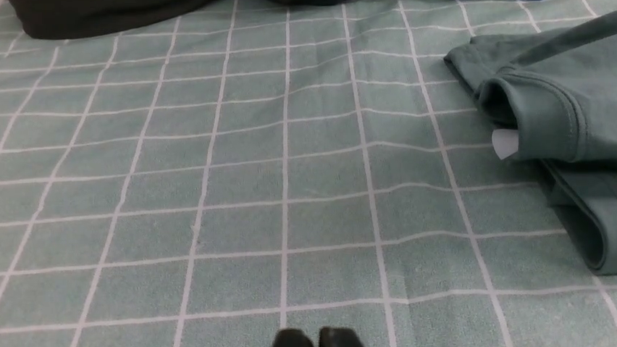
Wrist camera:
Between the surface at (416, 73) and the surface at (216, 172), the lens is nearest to the surface at (216, 172).
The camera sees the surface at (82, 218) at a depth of 36.8 centimetres.
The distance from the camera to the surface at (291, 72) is 48.6 centimetres.
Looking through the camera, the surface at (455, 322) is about 28.4 centimetres away.
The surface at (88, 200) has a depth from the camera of 38.0 centimetres.
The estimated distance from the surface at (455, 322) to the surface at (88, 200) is 22.1 centimetres.
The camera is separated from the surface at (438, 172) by 37.2 centimetres.
